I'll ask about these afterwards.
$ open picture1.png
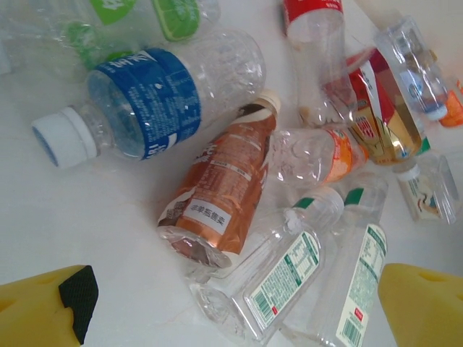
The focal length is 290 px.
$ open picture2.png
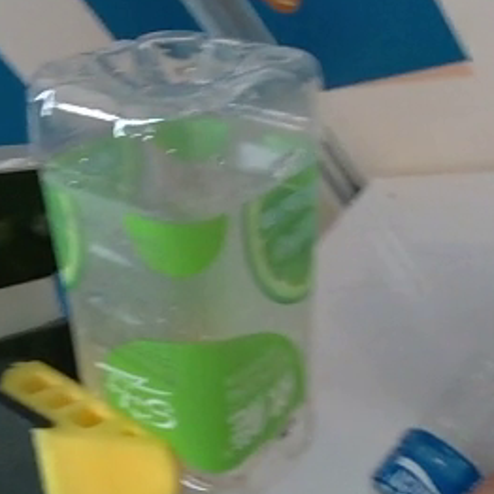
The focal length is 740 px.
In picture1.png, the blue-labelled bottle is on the left.
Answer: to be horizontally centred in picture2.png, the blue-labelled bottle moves left.
